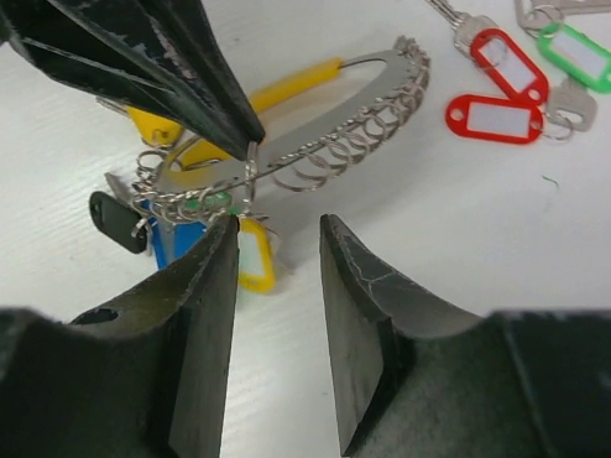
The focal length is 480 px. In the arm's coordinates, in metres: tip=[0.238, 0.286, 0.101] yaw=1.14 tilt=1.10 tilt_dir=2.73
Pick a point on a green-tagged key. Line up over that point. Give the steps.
Green-tagged key: at (562, 43)
Going straight down, the gripper lands at: (288, 242)
Gap right in the image ≈ 0.142 m
Gap up in the image ≈ 0.100 m
Image right, in the arm's axes = (cos(yaw), sin(yaw)) = (cos(1.14), sin(1.14)) = (0.418, 0.909)
Image up, in the arm's axes = (-sin(yaw), cos(yaw)) = (-0.909, 0.418)
Move = gap right × image right + gap up × image up = 0.142 × (0.418, 0.909) + 0.100 × (-0.909, 0.418) = (-0.032, 0.171) m
Goal = tip + move = (0.238, 0.286) + (-0.032, 0.171) = (0.206, 0.457) m
Length of the move = √((-0.032)² + 0.171²) = 0.174 m
Lined up to begin with (within 0.02 m)? 0.174 ≥ 0.02, so no
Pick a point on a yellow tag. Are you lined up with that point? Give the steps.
Yellow tag: at (262, 281)
Going straight down, the gripper lands at: (288, 242)
Gap right in the image ≈ -0.011 m
Gap up in the image ≈ -0.018 m
Image right, in the arm's axes = (cos(yaw), sin(yaw)) = (cos(1.14), sin(1.14)) = (0.418, 0.909)
Image up, in the arm's axes = (-sin(yaw), cos(yaw)) = (-0.909, 0.418)
Move = gap right × image right + gap up × image up = -0.011 × (0.418, 0.909) + (-0.018) × (-0.909, 0.418) = (0.012, -0.018) m
Goal = tip + move = (0.238, 0.286) + (0.012, -0.018) = (0.250, 0.268) m
Length of the move = √(0.012² + (-0.018)²) = 0.022 m
Lined up (within 0.02 m)? 0.022 ≥ 0.02, so no
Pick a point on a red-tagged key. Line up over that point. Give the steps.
Red-tagged key: at (474, 116)
Going straight down, the gripper lands at: (288, 242)
Gap right in the image ≈ 0.095 m
Gap up in the image ≈ 0.061 m
Image right, in the arm's axes = (cos(yaw), sin(yaw)) = (cos(1.14), sin(1.14)) = (0.418, 0.909)
Image up, in the arm's axes = (-sin(yaw), cos(yaw)) = (-0.909, 0.418)
Move = gap right × image right + gap up × image up = 0.095 × (0.418, 0.909) + 0.061 × (-0.909, 0.418) = (-0.016, 0.112) m
Goal = tip + move = (0.238, 0.286) + (-0.016, 0.112) = (0.222, 0.398) m
Length of the move = √((-0.016)² + 0.112²) = 0.113 m
Lined up to begin with (within 0.02 m)? 0.113 ≥ 0.02, so no
